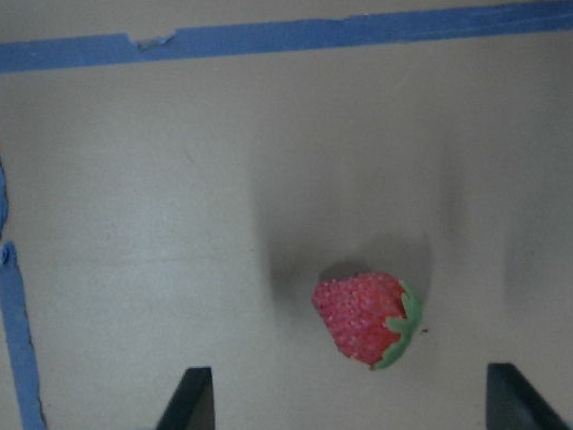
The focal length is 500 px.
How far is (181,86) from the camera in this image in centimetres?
17.5

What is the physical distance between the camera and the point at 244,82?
0.569 ft

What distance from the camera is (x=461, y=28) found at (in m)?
0.167

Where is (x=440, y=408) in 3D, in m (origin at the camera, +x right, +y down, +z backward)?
(0.060, 0.075, -0.194)

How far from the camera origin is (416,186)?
0.178 metres

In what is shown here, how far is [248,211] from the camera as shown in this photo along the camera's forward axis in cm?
18.2

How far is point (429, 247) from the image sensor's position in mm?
182

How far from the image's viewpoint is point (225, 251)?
7.30 inches

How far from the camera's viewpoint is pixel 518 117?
0.172 metres

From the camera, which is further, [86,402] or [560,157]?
[86,402]

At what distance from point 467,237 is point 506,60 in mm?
64

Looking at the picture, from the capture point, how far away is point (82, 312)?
0.192 metres

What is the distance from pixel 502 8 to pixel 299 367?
0.485ft

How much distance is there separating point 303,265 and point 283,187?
30 millimetres

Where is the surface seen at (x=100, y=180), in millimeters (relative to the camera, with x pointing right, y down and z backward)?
(-66, -12, -182)

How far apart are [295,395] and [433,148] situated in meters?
0.107

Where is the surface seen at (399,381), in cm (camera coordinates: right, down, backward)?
(4.3, 6.4, -19.3)

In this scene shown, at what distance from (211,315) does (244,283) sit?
0.058 ft

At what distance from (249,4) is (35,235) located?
0.113 meters
